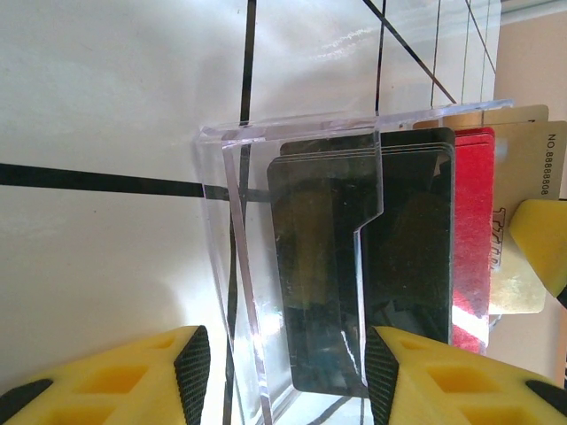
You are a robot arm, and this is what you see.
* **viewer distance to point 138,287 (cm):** 8.7
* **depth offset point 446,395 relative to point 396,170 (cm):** -4.3
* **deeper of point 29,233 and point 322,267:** point 322,267
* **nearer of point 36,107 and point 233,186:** point 36,107
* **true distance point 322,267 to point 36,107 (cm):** 8.5
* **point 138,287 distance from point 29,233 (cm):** 2.8
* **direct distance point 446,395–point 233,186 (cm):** 7.8
